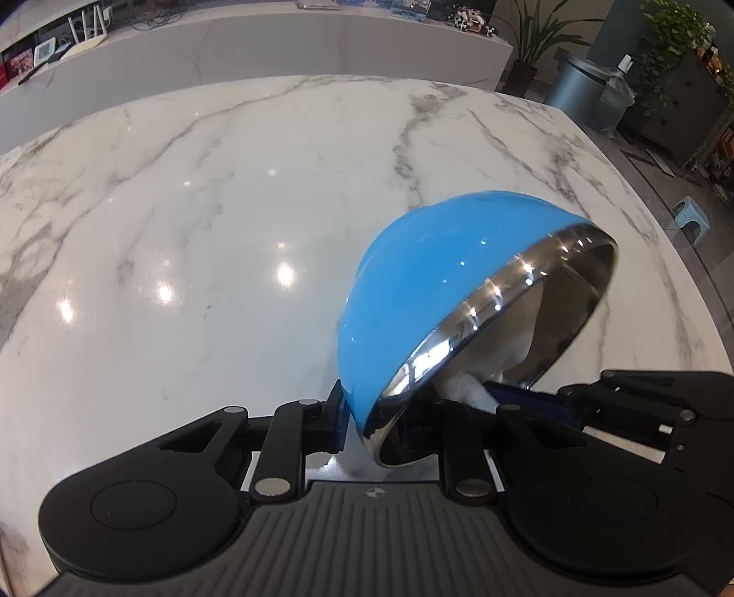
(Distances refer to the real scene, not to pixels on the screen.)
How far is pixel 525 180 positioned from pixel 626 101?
1996 mm

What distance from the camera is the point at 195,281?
194mm

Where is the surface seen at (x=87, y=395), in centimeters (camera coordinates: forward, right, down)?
(14.3, -16.8, 5.3)

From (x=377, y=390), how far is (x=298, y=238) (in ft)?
0.53

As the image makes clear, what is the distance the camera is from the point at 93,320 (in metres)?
0.17

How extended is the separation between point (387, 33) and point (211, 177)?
4.052ft

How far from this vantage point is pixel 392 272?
97 millimetres

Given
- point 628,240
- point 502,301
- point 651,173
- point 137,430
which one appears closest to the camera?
point 502,301

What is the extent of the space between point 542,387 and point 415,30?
139.9 cm

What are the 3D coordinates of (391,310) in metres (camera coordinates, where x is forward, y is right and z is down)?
(0.092, 0.005, 0.001)

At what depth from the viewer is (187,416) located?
155mm

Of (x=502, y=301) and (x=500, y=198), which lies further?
(x=500, y=198)

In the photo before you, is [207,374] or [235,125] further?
[235,125]

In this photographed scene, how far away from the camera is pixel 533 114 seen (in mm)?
434

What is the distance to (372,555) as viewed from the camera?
4.3 cm

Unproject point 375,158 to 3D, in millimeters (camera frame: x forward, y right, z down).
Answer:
(285, 1, -131)

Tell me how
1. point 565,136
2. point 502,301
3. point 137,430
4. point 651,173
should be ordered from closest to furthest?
point 502,301 → point 137,430 → point 565,136 → point 651,173

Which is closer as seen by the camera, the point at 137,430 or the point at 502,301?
the point at 502,301

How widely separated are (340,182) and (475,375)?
18.4cm

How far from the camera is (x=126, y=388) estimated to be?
0.502 ft

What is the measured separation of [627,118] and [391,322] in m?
2.82

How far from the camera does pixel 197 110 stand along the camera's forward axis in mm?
287

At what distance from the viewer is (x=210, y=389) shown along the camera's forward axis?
0.543ft
